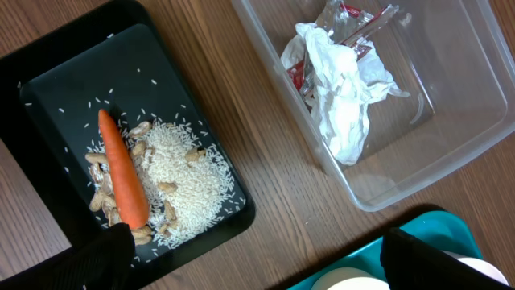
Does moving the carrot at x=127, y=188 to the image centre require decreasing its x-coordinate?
No

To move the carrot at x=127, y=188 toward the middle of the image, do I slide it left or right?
Right

